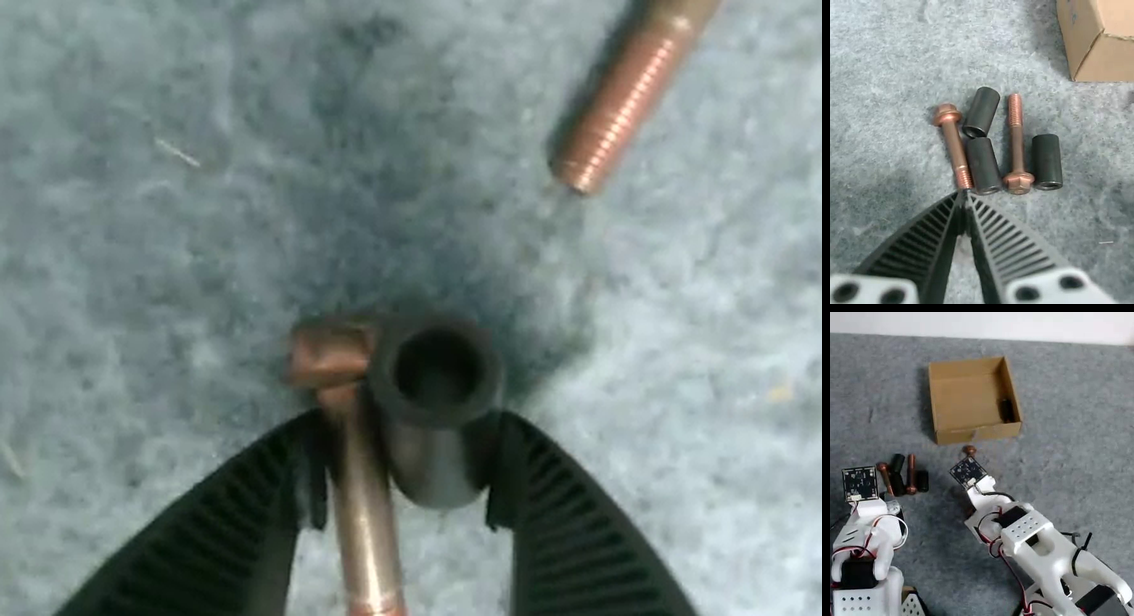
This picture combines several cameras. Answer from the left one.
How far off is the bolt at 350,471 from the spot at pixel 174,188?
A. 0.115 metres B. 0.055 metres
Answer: B. 0.055 metres
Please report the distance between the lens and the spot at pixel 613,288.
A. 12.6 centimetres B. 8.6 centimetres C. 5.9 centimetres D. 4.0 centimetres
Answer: A. 12.6 centimetres
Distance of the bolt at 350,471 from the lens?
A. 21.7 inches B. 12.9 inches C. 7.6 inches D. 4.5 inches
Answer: D. 4.5 inches
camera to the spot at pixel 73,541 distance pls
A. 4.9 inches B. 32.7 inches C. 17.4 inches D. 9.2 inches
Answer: A. 4.9 inches
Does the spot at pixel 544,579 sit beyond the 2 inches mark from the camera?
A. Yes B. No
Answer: A. Yes
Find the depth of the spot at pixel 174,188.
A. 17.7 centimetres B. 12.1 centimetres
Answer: B. 12.1 centimetres
